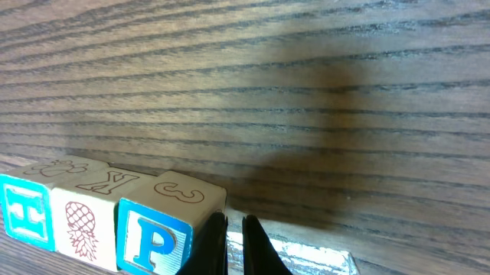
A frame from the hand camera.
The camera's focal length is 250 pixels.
Query: In the camera view, does sliding the blue-faced cube at (27, 182) toward the wooden cube at (167, 208) mean moving it right or left?
A) left
B) right
Result: B
Query: If this photo were flipped left to right, which half would the blue-faced cube at (27, 182) appear in, right or left?
A) right
B) left
Result: A
